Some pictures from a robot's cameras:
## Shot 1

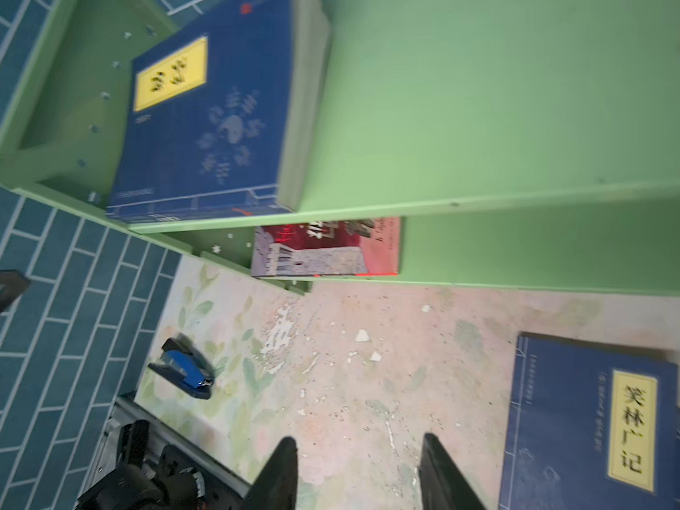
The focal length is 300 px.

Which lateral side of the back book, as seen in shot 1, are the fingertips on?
left
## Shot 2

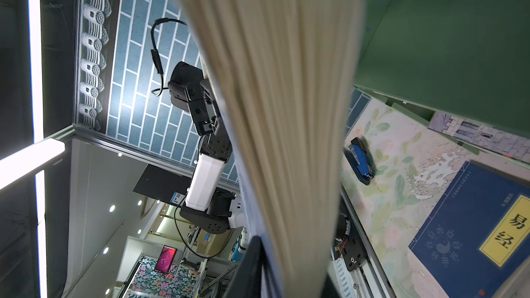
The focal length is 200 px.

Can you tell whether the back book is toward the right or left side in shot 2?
right
